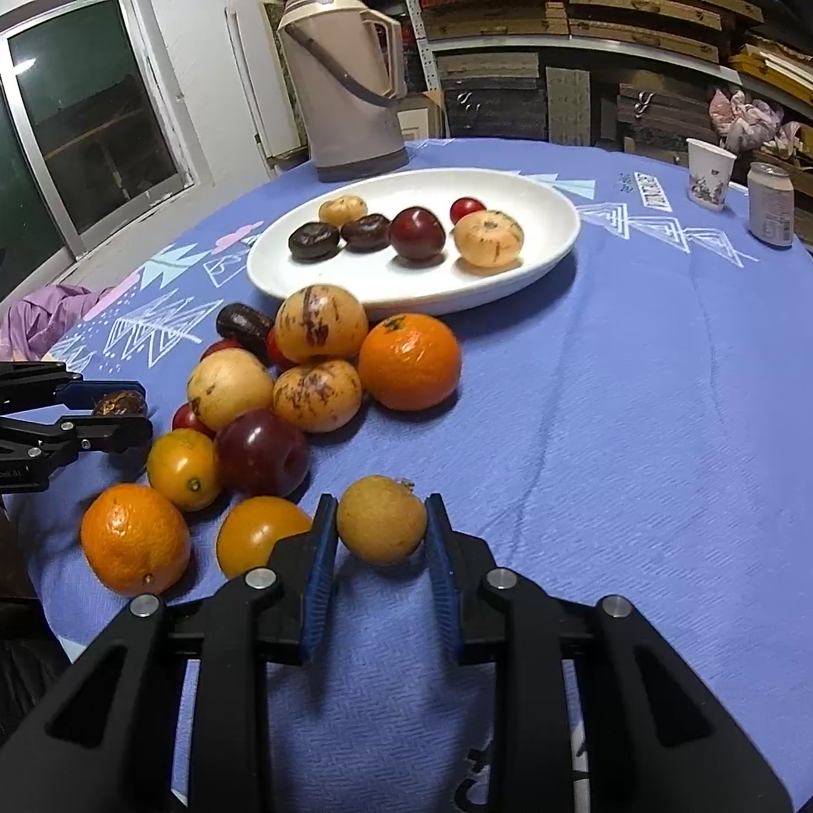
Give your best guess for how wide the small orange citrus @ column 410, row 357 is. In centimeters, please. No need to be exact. Roughly 4 cm.
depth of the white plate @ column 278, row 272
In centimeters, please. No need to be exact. Looks like 28 cm.
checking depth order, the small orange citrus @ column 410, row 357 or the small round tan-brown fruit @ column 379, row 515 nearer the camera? Going with the small round tan-brown fruit.
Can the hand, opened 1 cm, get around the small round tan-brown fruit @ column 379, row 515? No.
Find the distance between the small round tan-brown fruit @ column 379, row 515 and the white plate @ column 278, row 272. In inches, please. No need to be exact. About 9 in apart.
